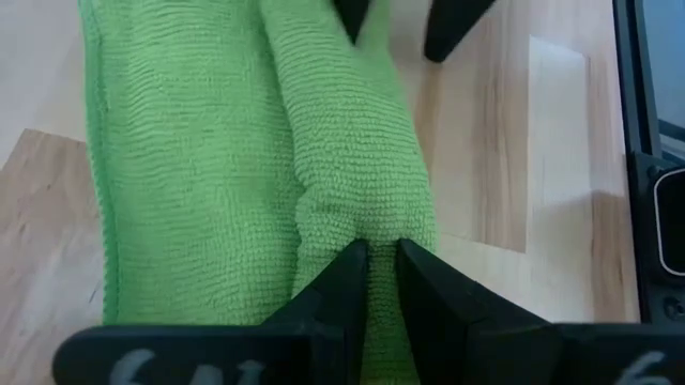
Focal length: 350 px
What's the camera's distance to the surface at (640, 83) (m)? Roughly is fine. 0.16 m
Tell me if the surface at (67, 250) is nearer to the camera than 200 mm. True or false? True
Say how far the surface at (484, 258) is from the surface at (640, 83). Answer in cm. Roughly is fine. 13 cm
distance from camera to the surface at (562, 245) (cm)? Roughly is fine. 13 cm
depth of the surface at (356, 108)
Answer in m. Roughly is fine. 0.11 m
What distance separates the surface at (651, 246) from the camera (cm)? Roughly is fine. 14 cm
